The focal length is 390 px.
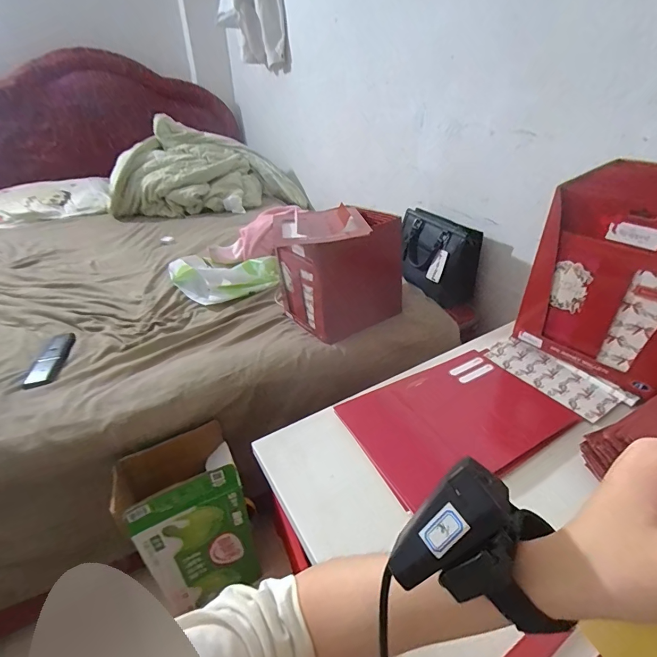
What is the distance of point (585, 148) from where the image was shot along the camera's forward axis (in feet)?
2.506

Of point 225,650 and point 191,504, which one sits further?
point 191,504

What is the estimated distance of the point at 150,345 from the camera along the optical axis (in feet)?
2.933

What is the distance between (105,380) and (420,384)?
0.629m

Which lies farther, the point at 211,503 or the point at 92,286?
the point at 92,286

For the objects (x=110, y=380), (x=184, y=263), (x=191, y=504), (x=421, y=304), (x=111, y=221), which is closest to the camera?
(x=191, y=504)

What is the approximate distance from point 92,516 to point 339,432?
529 mm

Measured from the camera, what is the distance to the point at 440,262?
1.018 m

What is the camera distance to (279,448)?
502mm

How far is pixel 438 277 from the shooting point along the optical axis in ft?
3.359

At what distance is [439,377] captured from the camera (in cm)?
58.6

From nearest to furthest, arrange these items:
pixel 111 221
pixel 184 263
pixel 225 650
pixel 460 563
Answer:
pixel 460 563 < pixel 225 650 < pixel 184 263 < pixel 111 221

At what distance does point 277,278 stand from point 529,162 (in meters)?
0.684

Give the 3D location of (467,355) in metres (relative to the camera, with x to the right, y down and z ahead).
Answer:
(0.223, 0.043, 0.621)

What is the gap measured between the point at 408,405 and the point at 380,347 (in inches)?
12.87

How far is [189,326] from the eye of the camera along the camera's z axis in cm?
96.2

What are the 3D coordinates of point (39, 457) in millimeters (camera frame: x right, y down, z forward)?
(-477, 214, 638)

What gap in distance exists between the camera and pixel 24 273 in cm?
129.3

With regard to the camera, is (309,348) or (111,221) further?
(111,221)

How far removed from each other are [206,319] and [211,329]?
62 millimetres

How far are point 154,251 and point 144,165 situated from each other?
0.498m

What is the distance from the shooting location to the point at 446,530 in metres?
0.189

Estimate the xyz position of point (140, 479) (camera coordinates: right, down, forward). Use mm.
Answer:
(-334, 268, 688)
